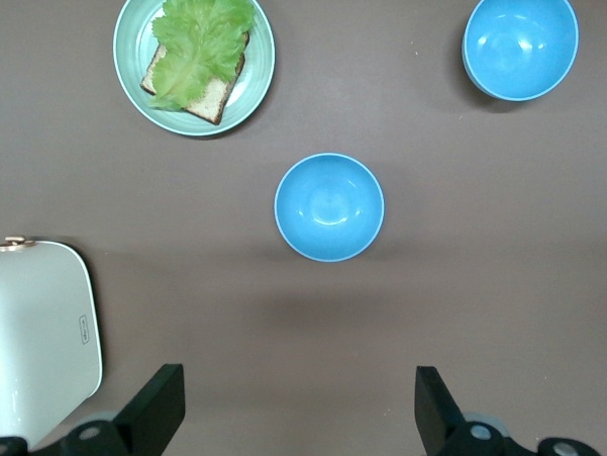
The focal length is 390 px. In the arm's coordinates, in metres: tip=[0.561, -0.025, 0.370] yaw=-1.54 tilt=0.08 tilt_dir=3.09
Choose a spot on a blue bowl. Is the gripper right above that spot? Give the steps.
Blue bowl: pixel (328, 202)
Going straight down, the gripper lands at: (320, 225)
Error right in the picture ~ 0.011 m
Error up in the picture ~ 0.031 m
Picture right, in the arm's axes = (cos(yaw), sin(yaw)) = (cos(-1.54), sin(-1.54)) = (0.031, -1.000)
Picture up, in the arm's axes = (-sin(yaw), cos(yaw)) = (1.000, 0.031)
Move = error right * picture right + error up * picture up = 0.011 * (0.031, -1.000) + 0.031 * (1.000, 0.031) = (0.031, -0.010) m
Target = tip + move = (0.561, -0.025) + (0.031, -0.010) = (0.592, -0.035) m
Length of the move = sqrt(0.031**2 + (-0.010)**2) = 0.033 m
Lined up (within 0.02 m)? 0.033 >= 0.02, so no
